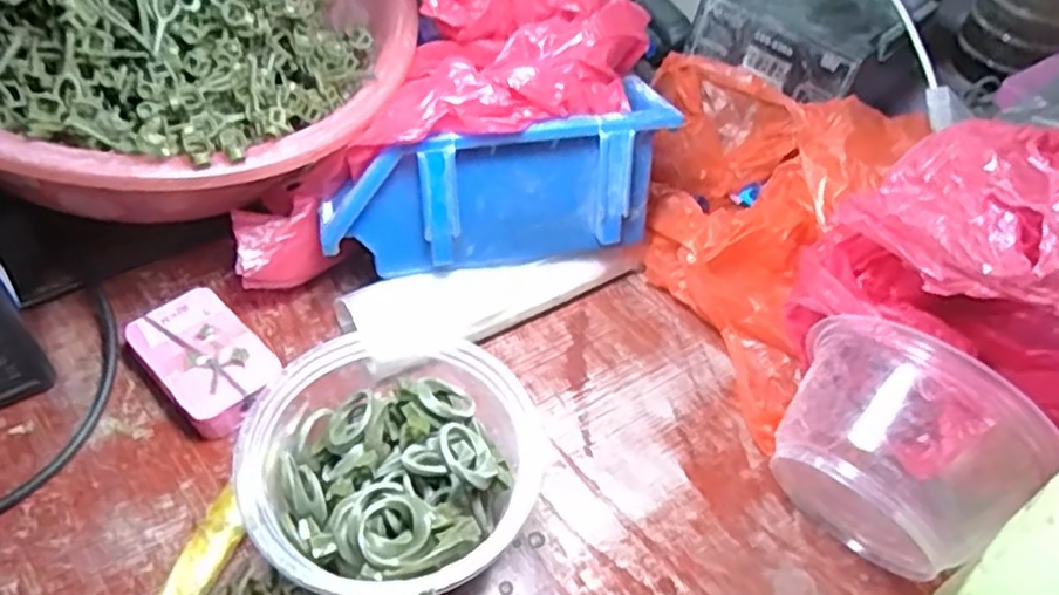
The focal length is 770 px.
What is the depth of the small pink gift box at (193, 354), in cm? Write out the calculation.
Edge pixels: (138, 317), (234, 431)
True size ≈ 7.1 cm
Size in the image = sqrt((234 - 138)^2 + (431 - 317)^2) = 149 px
Depth = focal length * true size / size in the image = 770 * 7.1 / 149 = 36.7 cm
